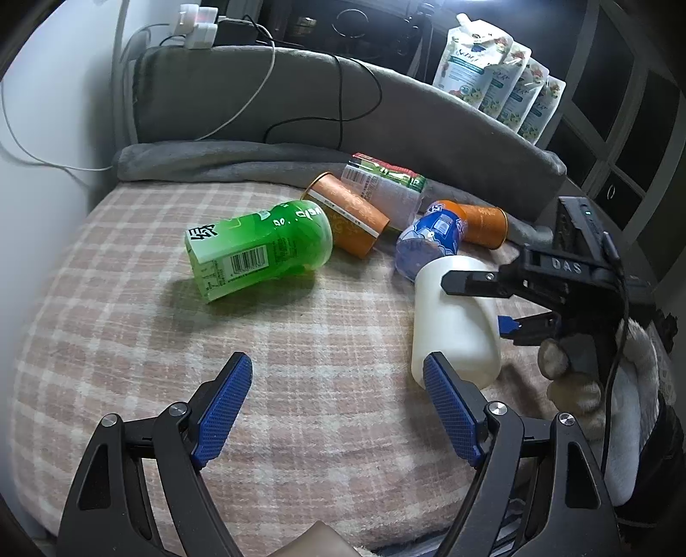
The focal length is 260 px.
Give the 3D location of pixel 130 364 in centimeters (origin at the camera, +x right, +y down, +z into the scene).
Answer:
(-15.5, 5.9, 14.6)

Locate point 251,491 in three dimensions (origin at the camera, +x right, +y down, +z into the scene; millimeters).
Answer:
(-54, 128, 121)

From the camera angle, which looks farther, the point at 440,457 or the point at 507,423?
the point at 440,457

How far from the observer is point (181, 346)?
17.0 centimetres

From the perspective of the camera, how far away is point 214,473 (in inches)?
4.75

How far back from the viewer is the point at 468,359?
0.156 meters

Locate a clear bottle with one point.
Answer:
(386, 189)

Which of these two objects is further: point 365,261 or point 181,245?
point 365,261

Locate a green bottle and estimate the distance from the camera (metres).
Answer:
(262, 253), 0.193 metres

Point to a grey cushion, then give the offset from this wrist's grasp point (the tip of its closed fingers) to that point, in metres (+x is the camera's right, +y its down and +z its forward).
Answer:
[348,111], offset (0.015, -0.282, 0.187)

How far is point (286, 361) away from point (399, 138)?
0.353 m

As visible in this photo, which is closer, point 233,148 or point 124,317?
point 124,317

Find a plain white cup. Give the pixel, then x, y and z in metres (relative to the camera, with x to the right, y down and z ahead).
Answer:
(455,317), at (0.082, 0.023, 0.172)

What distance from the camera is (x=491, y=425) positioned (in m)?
0.066

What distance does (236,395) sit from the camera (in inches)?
3.57

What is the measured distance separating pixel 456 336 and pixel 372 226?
0.137 metres

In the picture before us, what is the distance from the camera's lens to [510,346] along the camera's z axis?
25.8 centimetres

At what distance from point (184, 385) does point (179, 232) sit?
170 millimetres

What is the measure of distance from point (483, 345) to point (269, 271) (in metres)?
0.168

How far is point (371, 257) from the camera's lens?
299 millimetres

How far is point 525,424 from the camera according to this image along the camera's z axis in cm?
6.1

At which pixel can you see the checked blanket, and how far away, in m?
(300, 343), 0.203 m
